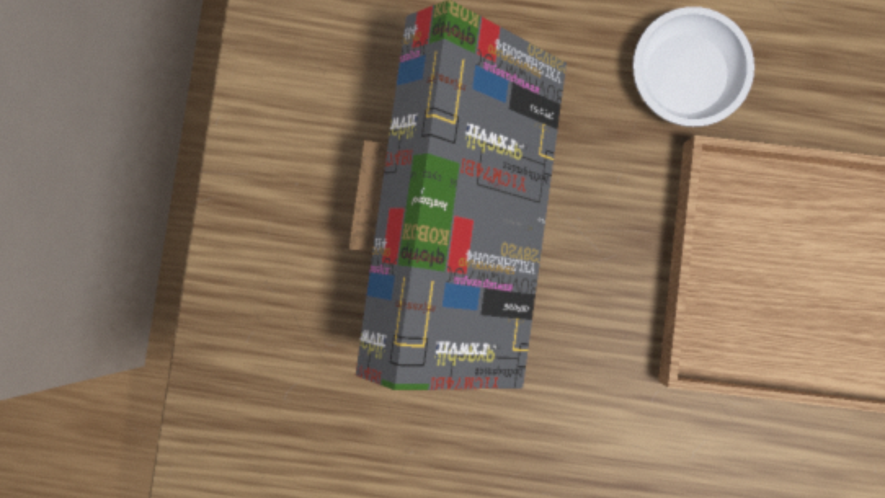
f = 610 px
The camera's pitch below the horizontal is 85°.
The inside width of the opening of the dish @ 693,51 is 60 mm.
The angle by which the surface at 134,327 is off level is 90°.
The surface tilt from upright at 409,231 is 44°.
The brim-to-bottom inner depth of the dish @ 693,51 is 11 mm.
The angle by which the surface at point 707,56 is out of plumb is 90°.
